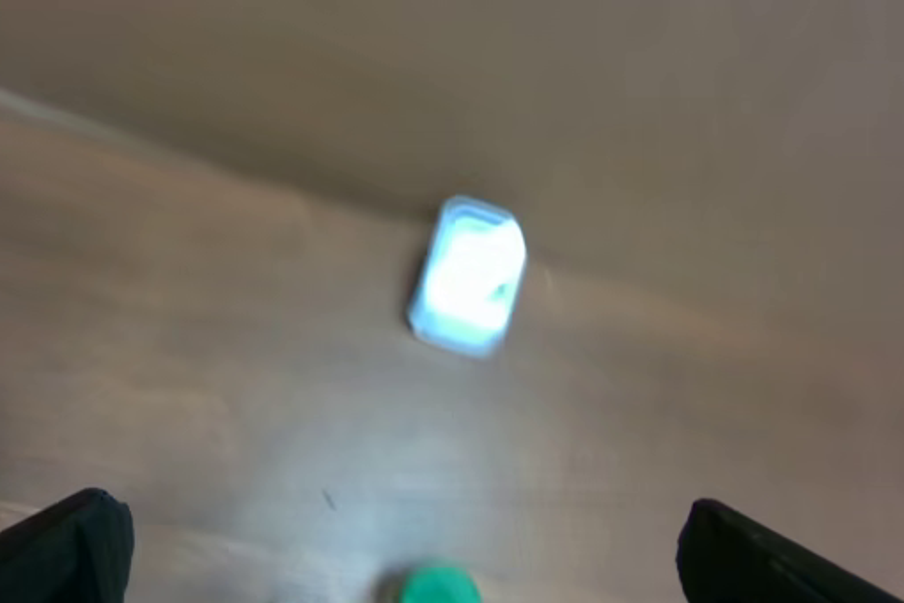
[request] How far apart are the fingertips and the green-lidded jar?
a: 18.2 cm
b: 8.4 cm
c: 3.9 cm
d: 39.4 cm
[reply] d
